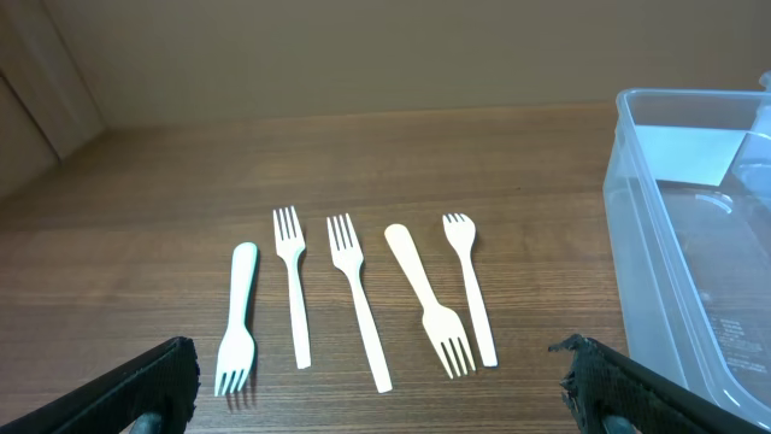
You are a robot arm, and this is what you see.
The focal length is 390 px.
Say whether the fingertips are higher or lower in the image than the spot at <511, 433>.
Higher.

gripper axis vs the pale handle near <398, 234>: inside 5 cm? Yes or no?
No.

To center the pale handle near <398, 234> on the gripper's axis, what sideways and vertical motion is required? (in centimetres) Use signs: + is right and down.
(1.1, 10.5)

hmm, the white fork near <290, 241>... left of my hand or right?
left

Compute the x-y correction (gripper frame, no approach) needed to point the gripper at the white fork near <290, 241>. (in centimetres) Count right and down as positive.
(-9.2, 11.3)

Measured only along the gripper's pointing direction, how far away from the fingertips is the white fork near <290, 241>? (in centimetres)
25.6

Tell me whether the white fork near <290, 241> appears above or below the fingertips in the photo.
Above.

